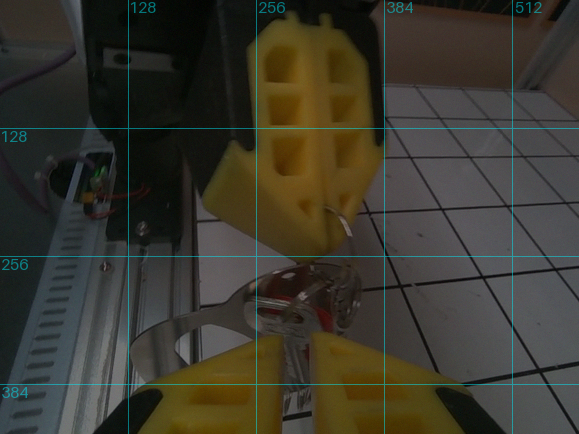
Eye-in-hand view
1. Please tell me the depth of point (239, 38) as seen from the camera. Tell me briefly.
Measured from the camera, point (239, 38) is 8.5 centimeters away.
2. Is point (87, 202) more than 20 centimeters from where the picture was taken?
Yes
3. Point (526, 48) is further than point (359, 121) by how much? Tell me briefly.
With point (359, 121) set to zero depth, point (526, 48) sits at 62.5 centimeters.
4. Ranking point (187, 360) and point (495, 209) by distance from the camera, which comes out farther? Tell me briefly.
Between point (187, 360) and point (495, 209), the one lying at greater depth is point (495, 209).
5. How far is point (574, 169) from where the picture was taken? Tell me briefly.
The estimated depth of point (574, 169) from the camera is 55.4 centimeters.
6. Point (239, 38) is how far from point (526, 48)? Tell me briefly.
The direct distance between point (526, 48) and point (239, 38) works out to 87.3 centimeters.
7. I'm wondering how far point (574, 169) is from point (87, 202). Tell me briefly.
The 3D distance between point (87, 202) and point (574, 169) comes to 68.2 centimeters.
